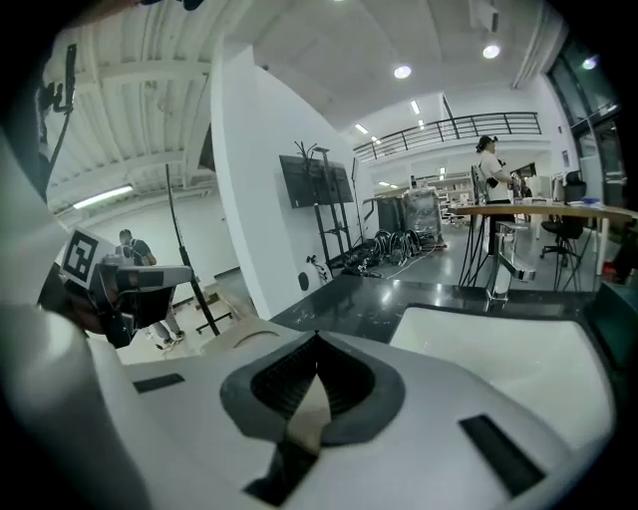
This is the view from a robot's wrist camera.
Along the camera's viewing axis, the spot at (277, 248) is 783mm out.
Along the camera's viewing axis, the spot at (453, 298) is 290mm out.
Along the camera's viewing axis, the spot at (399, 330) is 262mm out.
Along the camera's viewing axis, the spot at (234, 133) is 560mm out.
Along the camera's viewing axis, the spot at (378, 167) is 5202mm out.
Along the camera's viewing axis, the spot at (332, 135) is 2518mm out.
